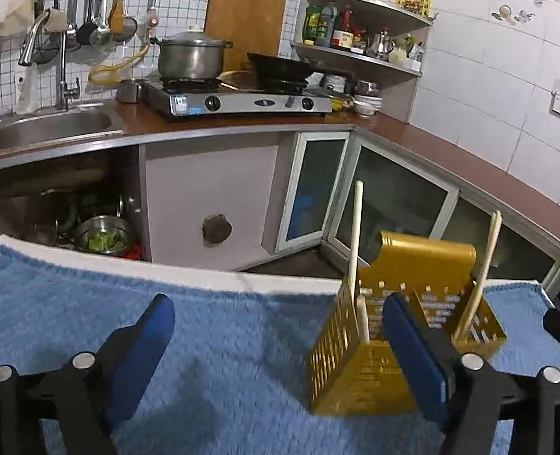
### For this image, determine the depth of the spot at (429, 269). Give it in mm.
255 millimeters

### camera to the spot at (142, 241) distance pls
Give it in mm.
1014 millimeters

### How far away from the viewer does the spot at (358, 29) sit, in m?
1.447 meters

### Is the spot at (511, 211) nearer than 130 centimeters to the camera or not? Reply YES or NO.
YES

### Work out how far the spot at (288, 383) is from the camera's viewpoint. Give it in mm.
289 millimeters

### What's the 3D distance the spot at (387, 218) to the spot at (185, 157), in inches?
34.2 inches

